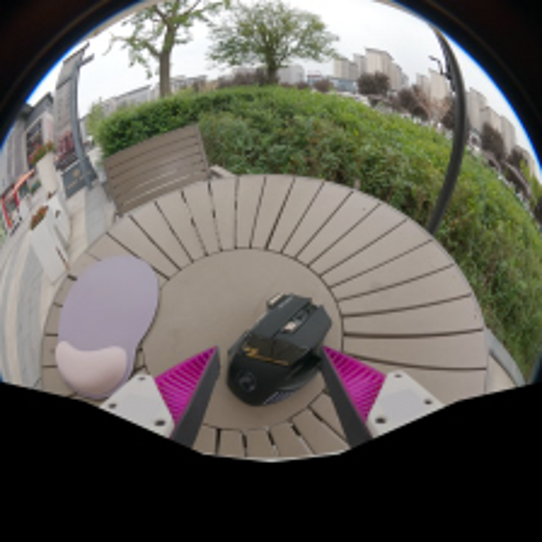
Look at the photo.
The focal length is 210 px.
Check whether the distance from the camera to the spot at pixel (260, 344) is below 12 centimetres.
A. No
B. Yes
A
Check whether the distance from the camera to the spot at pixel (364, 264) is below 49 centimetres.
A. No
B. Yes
B
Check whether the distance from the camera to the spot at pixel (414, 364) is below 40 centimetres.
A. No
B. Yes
B
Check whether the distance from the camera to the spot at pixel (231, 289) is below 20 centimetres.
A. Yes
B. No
B
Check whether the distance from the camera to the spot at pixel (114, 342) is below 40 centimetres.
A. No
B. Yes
B
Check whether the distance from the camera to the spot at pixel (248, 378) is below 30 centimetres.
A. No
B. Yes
B
